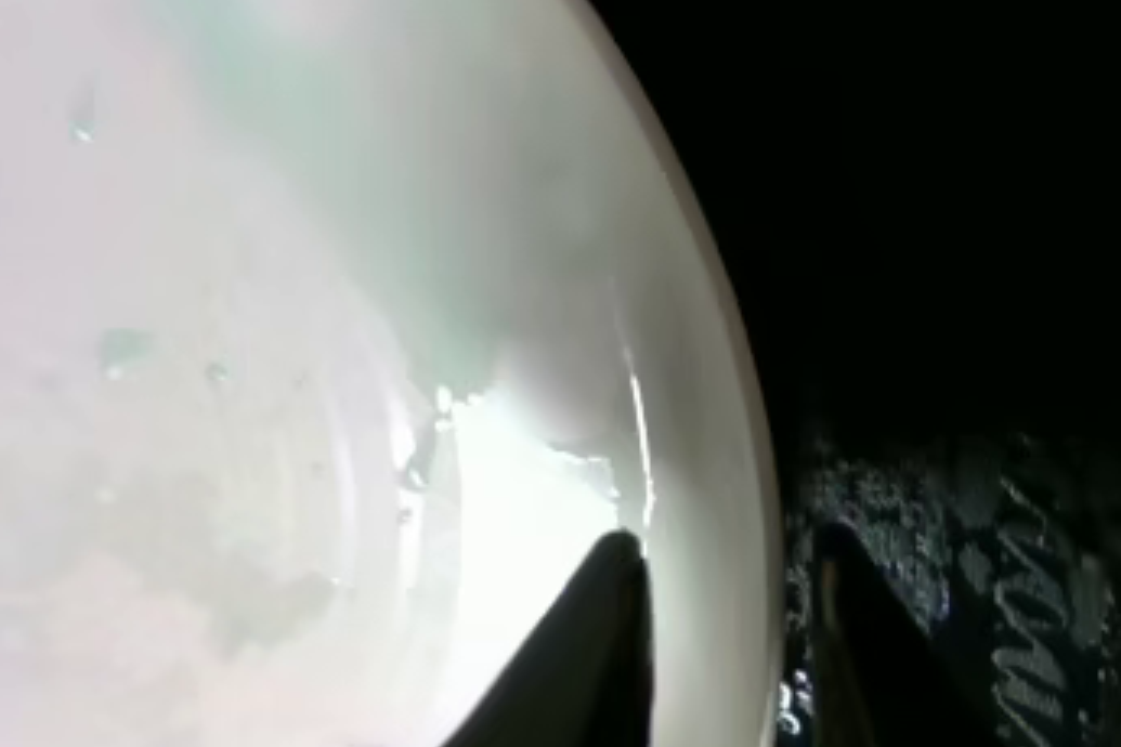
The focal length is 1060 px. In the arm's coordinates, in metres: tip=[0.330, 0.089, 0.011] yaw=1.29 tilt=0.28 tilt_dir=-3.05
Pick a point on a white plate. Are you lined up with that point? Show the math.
White plate: pixel (180, 170)
Where the gripper would land: (726, 530)
Gap right in the image ≈ -0.059 m
Gap up in the image ≈ 0.038 m
Image right, in the arm's axes = (cos(yaw), sin(yaw)) = (cos(1.29), sin(1.29)) = (0.277, 0.961)
Image up, in the arm's axes = (-sin(yaw), cos(yaw)) = (-0.961, 0.277)
Move = gap right * image right + gap up * image up = -0.059 * (0.277, 0.961) + 0.038 * (-0.961, 0.277) = (-0.053, -0.046) m
Target = tip + move = (0.330, 0.089) + (-0.053, -0.046) = (0.277, 0.043) m
Distance to move = sqrt((-0.053)^2 + (-0.046)^2) = 0.070 m
Lined up (within 0.02 m)? 0.070 >= 0.02, so no
